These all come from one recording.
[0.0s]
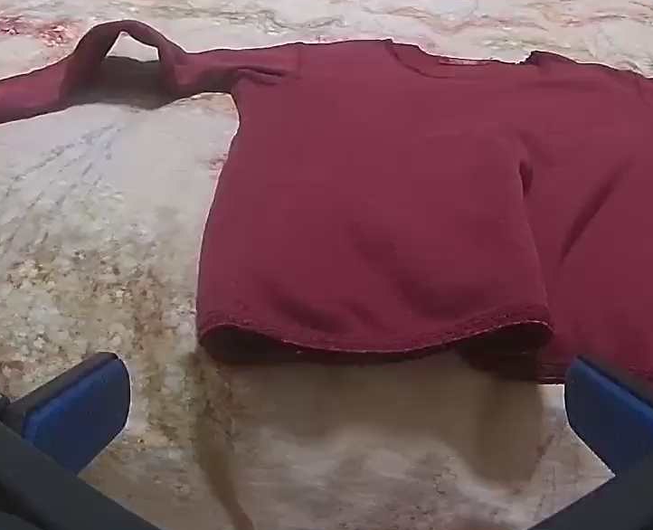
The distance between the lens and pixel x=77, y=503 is 2.8 inches.
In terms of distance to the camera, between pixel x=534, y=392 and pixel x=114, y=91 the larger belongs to pixel x=114, y=91.
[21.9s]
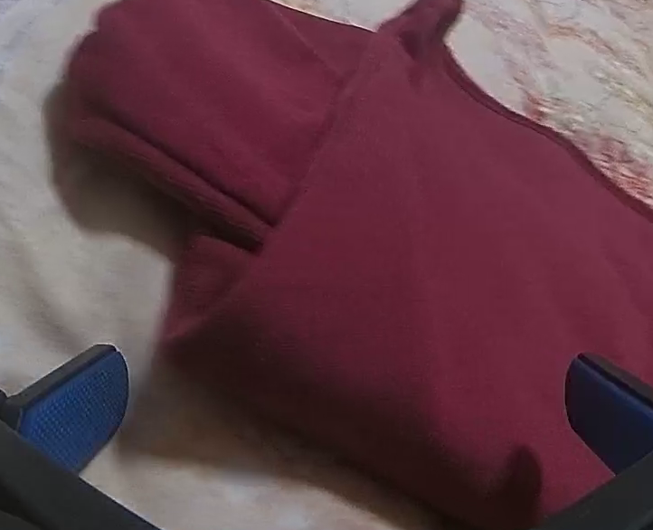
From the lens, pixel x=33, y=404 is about 4.0 inches away.
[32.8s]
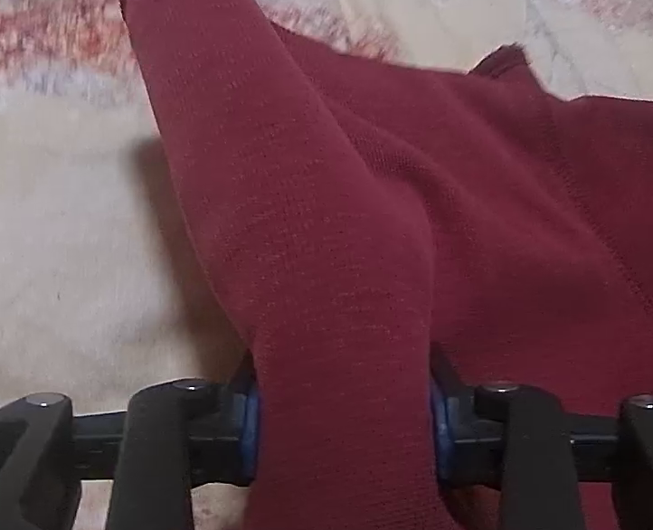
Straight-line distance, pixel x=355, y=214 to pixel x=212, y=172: 1.6 inches.
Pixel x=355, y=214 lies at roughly 5.9 inches from the camera.
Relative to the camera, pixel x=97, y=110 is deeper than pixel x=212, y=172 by 3.7 inches.
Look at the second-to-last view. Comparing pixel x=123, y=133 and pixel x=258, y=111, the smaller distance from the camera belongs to pixel x=123, y=133.
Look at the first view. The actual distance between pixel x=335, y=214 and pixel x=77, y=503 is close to 11.1 inches.
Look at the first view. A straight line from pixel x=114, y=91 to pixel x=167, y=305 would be 11.2 inches long.
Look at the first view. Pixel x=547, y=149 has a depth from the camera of 17.9 inches.
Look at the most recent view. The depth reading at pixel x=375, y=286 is 5.5 inches.
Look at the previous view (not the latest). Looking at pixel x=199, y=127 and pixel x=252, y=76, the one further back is pixel x=252, y=76.
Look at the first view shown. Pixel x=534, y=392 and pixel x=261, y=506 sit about 5.2 inches from each other.
